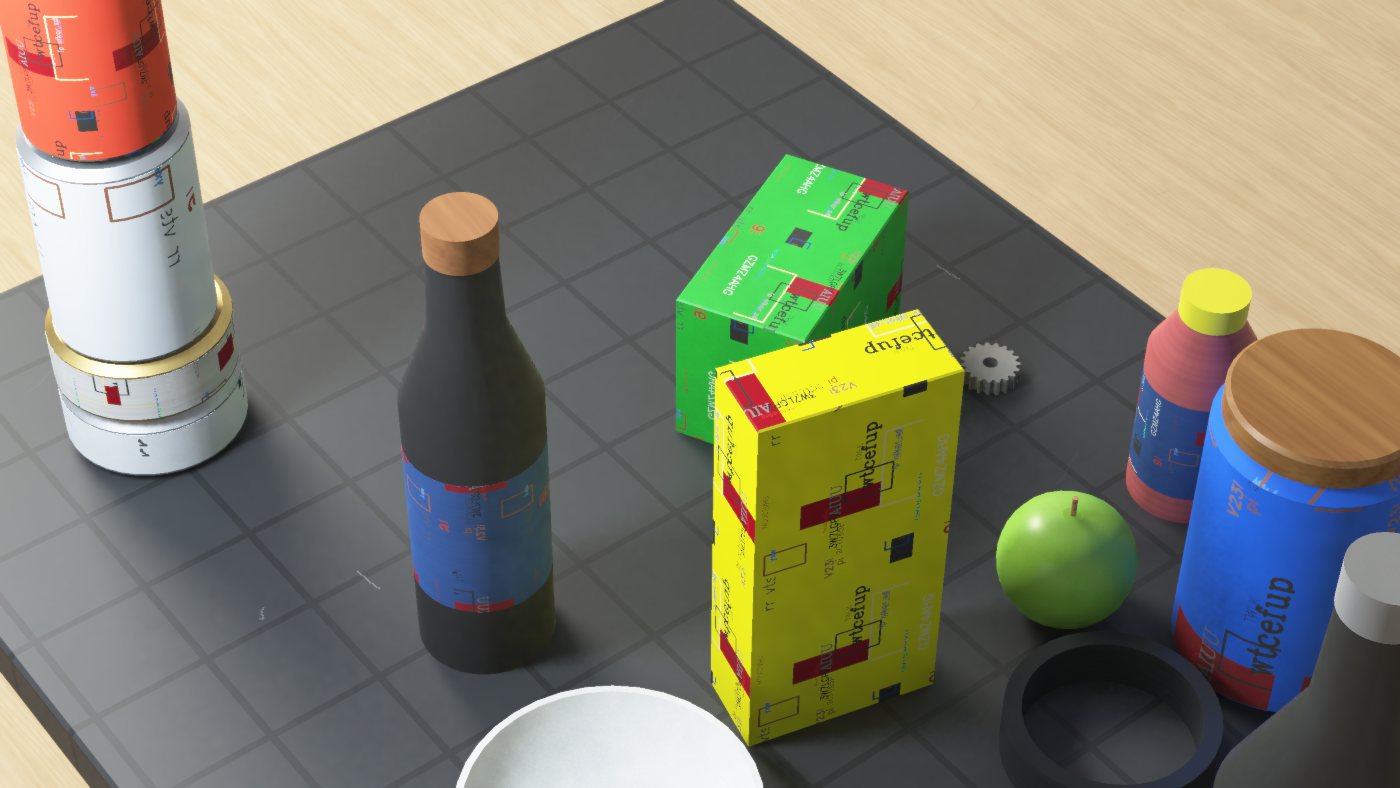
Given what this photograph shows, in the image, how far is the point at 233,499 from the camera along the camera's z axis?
4.053 ft

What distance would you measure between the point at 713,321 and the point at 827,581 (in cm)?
17.6

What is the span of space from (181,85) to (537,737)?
1.707 m

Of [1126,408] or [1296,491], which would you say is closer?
[1296,491]

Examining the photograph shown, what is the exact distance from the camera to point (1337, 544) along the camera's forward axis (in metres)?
1.068

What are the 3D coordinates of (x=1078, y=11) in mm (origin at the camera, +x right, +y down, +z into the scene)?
(395, -399, 2795)

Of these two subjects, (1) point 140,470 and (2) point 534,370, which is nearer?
(2) point 534,370

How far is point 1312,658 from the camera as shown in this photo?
1.115 metres

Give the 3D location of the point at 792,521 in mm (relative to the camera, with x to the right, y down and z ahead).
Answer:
(36, 50, 1046)

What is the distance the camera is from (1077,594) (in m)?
1.145

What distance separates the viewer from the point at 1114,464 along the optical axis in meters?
1.256

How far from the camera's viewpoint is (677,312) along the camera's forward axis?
1218mm

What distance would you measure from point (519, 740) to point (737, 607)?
0.107 m

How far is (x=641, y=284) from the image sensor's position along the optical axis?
1348mm

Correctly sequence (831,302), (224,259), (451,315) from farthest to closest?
1. (224,259)
2. (831,302)
3. (451,315)

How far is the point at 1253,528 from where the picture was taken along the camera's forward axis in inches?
42.41

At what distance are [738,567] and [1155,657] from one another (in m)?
0.194
